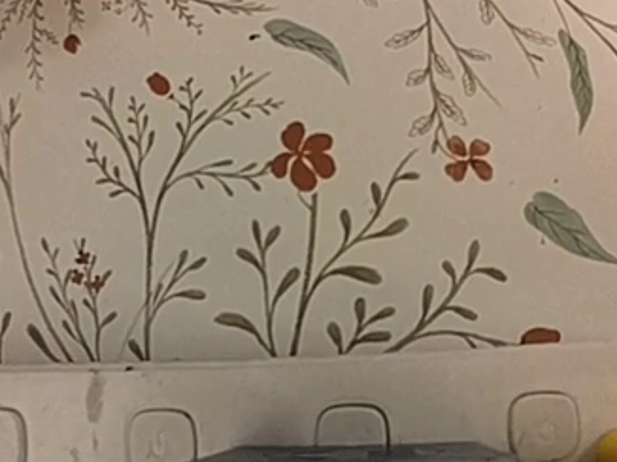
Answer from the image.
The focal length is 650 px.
[request] Depth to the spot at pixel (561, 440), please. Use a full sentence.
[reply] Relative to the camera, the spot at pixel (561, 440) sits at a depth of 12.2cm.
[request] Can you tell how far the spot at pixel (600, 148) is from the camera? Use a full sentence.
[reply] The z-distance from the camera to the spot at pixel (600, 148) is 17.5cm.
[request] How much distance separates the camera from the spot at pixel (25, 395)? Use a full sentence.
[reply] Seen from the camera, the spot at pixel (25, 395) lies at a depth of 13.6cm.
[request] How far off is the spot at pixel (70, 59) from whoever took this picture? Use a full sentence.
[reply] The depth at the spot at pixel (70, 59) is 19.3cm.
[request] Quick one: depth of the spot at pixel (317, 229)? Use a full sentence.
[reply] The z-distance from the camera to the spot at pixel (317, 229) is 17.4cm.
